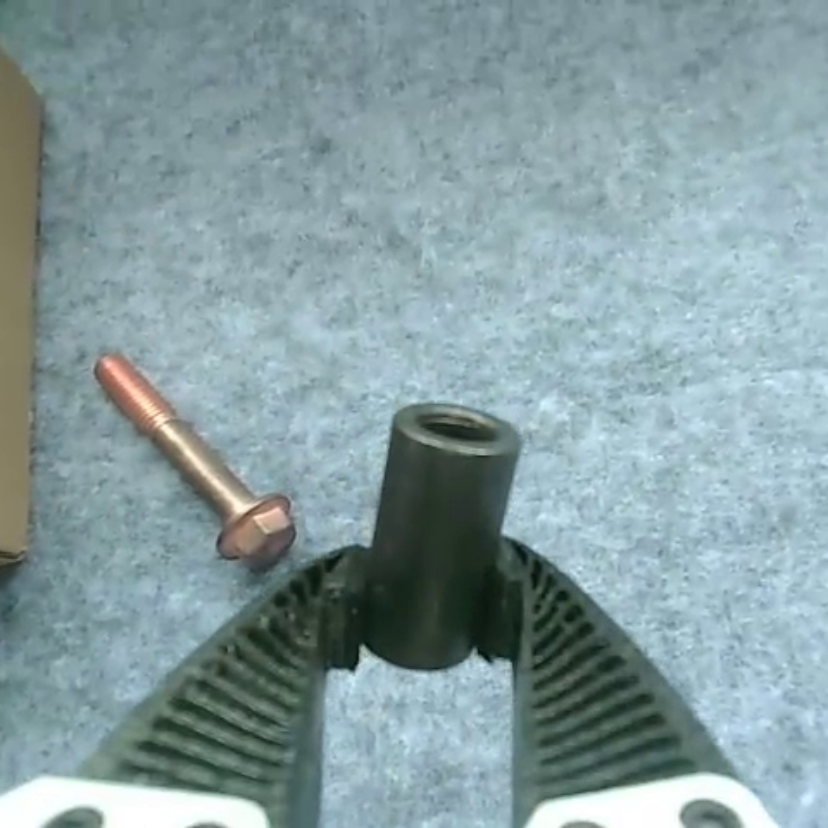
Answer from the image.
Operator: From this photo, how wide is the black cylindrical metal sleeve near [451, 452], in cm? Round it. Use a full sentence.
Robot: In reality, the black cylindrical metal sleeve near [451, 452] is 2 cm wide.
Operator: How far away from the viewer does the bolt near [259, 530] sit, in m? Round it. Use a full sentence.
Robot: The camera is separated from the bolt near [259, 530] by 0.18 m.
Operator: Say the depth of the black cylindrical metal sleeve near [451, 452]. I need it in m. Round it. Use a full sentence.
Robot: The camera is separated from the black cylindrical metal sleeve near [451, 452] by 0.10 m.
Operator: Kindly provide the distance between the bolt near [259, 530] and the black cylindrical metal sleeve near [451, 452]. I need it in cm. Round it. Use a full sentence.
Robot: A string stretched from the bolt near [259, 530] to the black cylindrical metal sleeve near [451, 452] would measure 10 cm.
